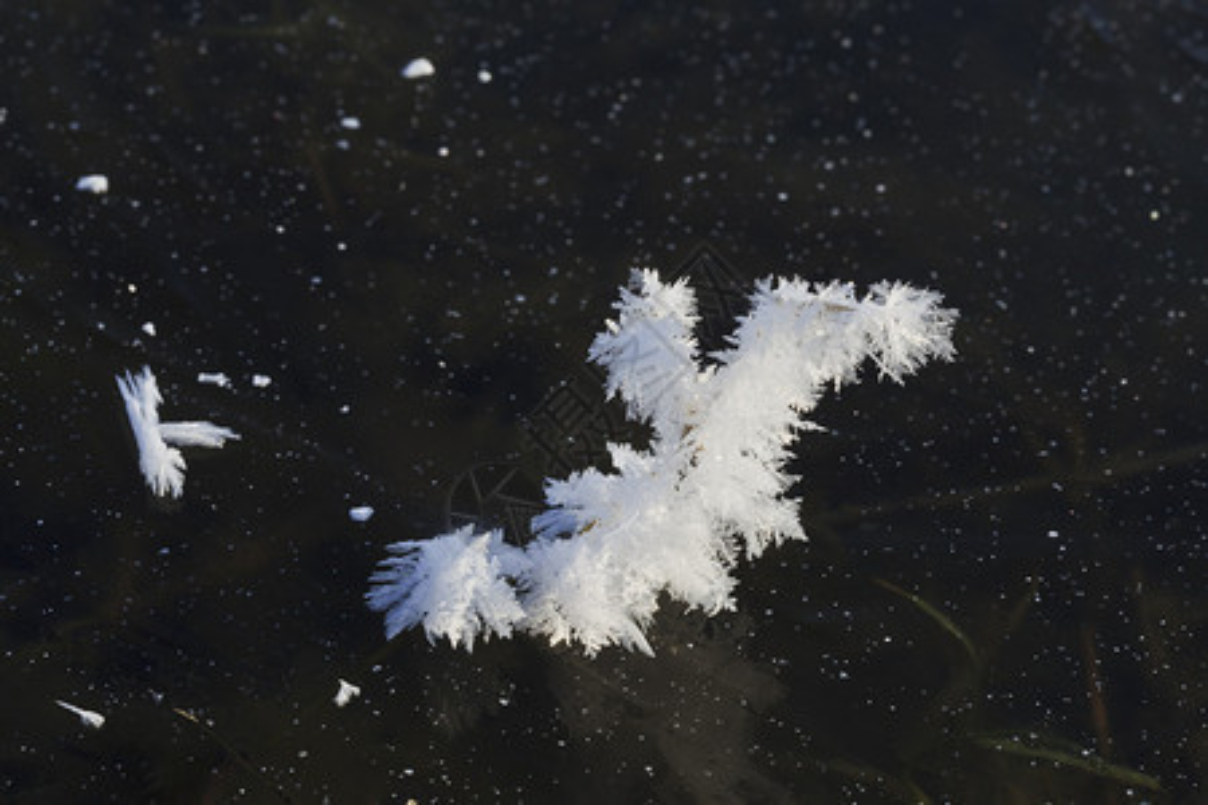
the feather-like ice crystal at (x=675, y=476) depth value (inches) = 18.6
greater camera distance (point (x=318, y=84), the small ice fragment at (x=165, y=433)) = point (x=318, y=84)
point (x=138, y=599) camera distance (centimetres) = 49.0
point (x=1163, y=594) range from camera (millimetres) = 513
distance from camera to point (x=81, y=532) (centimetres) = 50.0
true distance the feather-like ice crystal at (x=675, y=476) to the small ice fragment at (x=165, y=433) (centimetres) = 12.0
